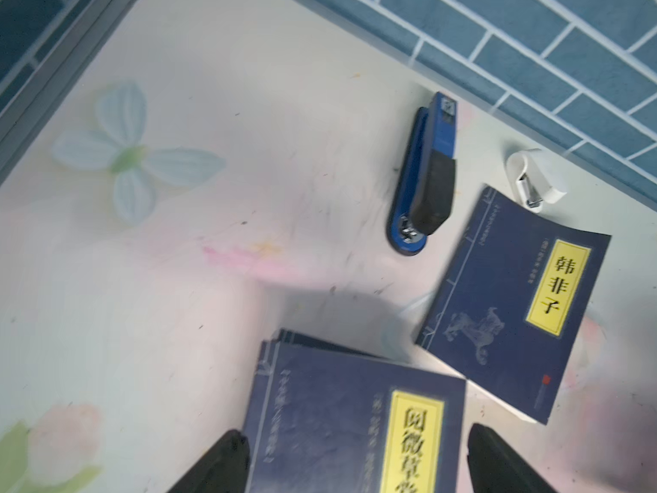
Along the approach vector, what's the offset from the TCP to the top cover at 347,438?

0.052 meters

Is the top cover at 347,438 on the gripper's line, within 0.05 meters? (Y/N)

N

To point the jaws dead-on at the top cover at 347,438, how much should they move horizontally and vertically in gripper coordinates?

0.006 meters left, then 0.080 meters down

